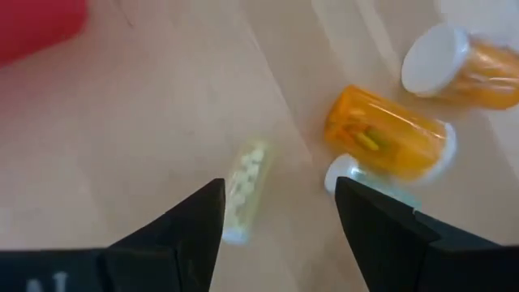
[request] would 10 cm of forward travel leave the gripper short of the yellow pill vial
Yes or no?
[reply] No.
[request] The yellow pill vial, relative to the gripper: left side or right side?
[reply] Left.
